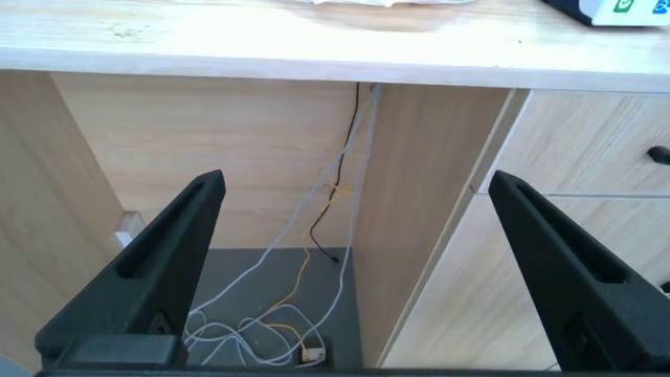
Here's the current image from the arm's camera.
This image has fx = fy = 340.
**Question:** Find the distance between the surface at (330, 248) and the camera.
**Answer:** 130.7 cm

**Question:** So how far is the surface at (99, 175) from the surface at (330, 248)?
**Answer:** 76.7 cm

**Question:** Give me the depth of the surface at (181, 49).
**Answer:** 24.1 cm

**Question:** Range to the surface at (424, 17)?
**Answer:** 29.2 cm

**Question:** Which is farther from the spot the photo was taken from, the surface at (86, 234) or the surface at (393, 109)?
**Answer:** The surface at (86, 234)

